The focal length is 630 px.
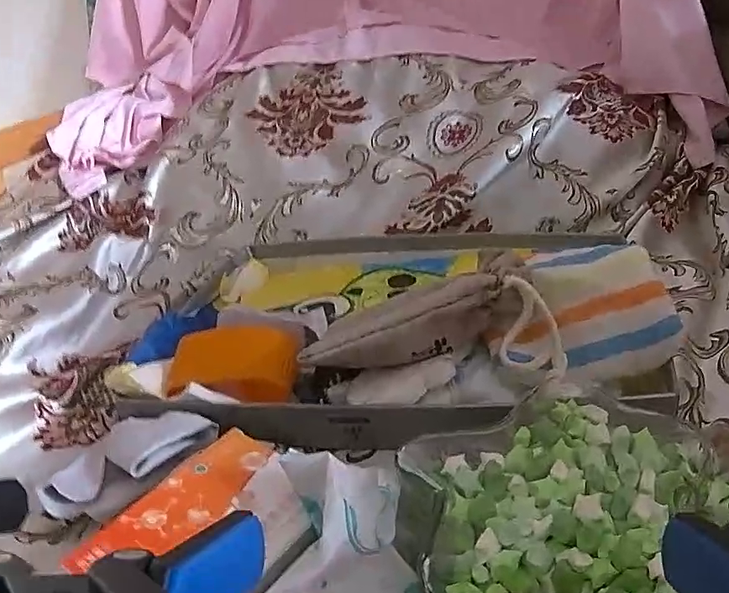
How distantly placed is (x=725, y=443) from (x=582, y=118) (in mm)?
492

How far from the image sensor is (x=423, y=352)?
1.159 ft

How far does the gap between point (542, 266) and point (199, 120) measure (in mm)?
579

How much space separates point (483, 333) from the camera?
1.166 feet

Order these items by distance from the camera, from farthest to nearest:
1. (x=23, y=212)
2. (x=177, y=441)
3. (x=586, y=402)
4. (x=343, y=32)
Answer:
(x=343, y=32), (x=23, y=212), (x=177, y=441), (x=586, y=402)

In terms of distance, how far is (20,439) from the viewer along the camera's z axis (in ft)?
1.245

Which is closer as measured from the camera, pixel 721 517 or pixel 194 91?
pixel 721 517

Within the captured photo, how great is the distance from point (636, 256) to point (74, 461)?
1.226 feet

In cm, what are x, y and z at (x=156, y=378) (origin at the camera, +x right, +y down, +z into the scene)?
(-14.2, 5.2, 40.4)

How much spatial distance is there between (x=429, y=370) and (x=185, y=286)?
29.9 cm

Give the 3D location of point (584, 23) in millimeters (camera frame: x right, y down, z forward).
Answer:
(335, -453, 899)

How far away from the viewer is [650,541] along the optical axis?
207mm

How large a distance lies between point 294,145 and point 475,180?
231mm

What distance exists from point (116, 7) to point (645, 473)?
123.9 centimetres

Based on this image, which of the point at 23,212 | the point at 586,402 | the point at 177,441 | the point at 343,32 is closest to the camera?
the point at 586,402

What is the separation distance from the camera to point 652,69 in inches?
26.74

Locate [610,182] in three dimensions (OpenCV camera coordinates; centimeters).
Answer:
(24.7, -12.2, 59.9)

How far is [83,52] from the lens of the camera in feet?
3.993

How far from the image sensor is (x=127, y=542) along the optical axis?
250 mm

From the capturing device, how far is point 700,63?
64.2 cm

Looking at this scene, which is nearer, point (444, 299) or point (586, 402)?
point (586, 402)

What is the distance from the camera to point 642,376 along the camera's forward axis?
1.054 ft

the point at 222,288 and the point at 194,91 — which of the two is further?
the point at 194,91
